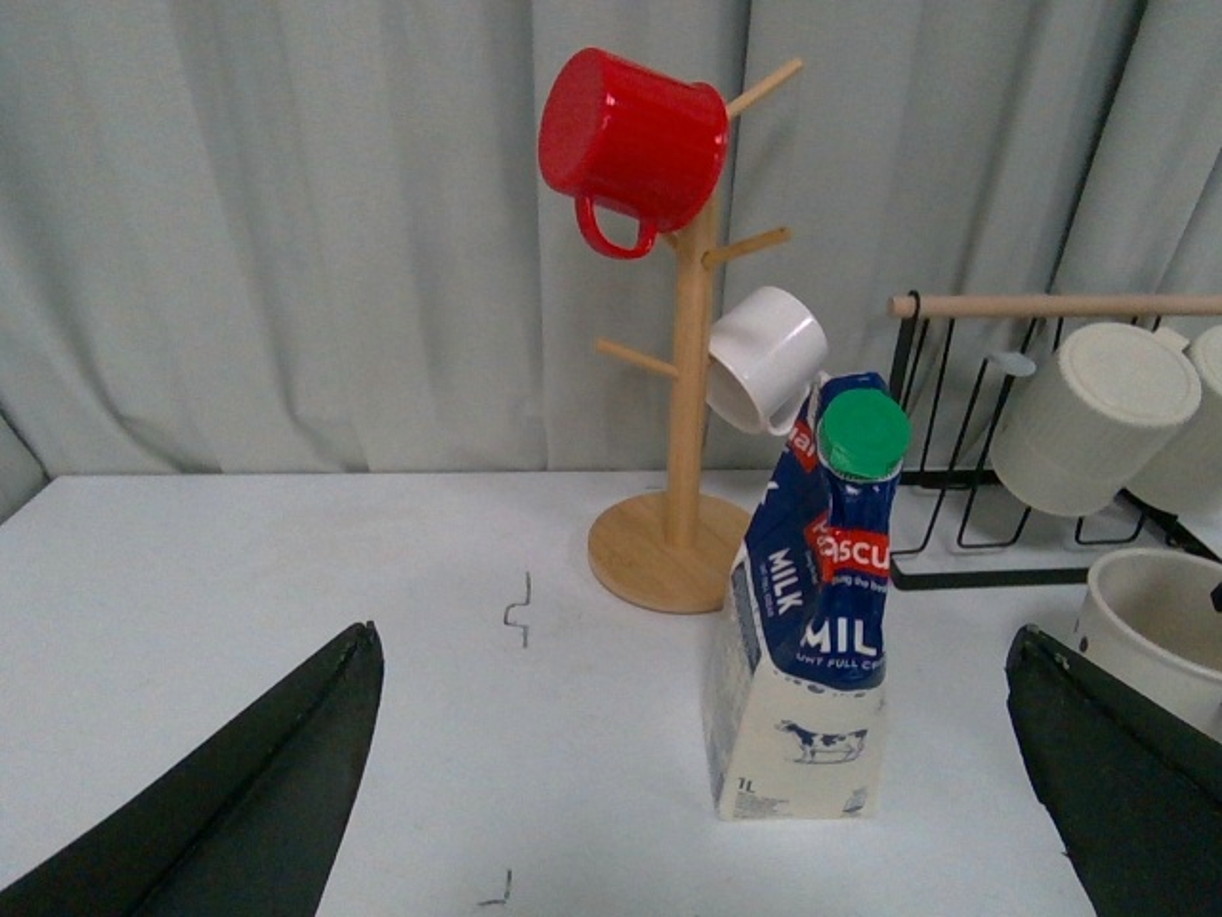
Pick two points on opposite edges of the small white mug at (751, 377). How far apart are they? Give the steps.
Physical size ≈ 8.9 cm
Opposite edges: (729, 423), (792, 297)
Apparent size = sqrt((792 - 729)^2 + (423 - 297)^2) = 141 px
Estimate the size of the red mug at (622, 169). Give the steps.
Physical size ≈ 8.3 cm
Opposite edges: (596, 249), (654, 71)
Apparent size = sqrt((654 - 596)^2 + (249 - 71)^2) = 187 px
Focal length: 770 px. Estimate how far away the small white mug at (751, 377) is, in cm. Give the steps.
Depth = focal length * physical size / apparent size = 770 * 8.9 / 141 = 48.6 cm
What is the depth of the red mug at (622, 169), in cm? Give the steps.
Depth = focal length * physical size / apparent size = 770 * 8.3 / 187 = 34.2 cm
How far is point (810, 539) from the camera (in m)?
0.281
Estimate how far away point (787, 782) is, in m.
0.328
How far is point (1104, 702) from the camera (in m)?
0.083
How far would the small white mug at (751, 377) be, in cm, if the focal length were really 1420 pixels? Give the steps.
Depth = focal length * physical size / apparent size = 1420 * 8.9 / 141 = 89.6 cm
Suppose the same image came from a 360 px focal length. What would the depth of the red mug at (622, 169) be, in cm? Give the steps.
Depth = focal length * physical size / apparent size = 360 * 8.3 / 187 = 16.0 cm
